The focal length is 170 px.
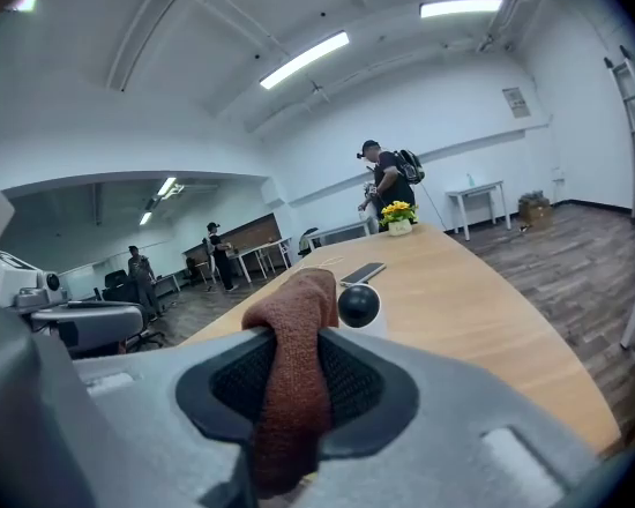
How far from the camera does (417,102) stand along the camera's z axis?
6.935ft

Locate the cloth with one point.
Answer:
[293, 359]

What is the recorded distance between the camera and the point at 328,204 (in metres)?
3.397

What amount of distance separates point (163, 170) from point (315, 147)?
2.609 meters

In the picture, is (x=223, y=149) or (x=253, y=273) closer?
(x=223, y=149)

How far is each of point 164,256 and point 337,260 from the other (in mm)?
6822

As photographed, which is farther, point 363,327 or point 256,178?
point 256,178

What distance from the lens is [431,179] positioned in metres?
2.553

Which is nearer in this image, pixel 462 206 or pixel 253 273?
pixel 462 206

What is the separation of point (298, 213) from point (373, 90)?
2.821 m

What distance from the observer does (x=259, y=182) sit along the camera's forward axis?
338.2 centimetres

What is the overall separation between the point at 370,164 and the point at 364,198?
0.615m

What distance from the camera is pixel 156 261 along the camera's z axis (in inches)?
181.05

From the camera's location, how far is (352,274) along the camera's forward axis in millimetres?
568

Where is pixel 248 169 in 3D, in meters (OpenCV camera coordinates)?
(-1.220, -1.519, 2.751)

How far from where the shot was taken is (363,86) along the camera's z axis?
7.566 ft

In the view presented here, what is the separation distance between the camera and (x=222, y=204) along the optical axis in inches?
168.44

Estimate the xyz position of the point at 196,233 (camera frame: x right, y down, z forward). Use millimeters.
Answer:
(-4065, -635, 5056)
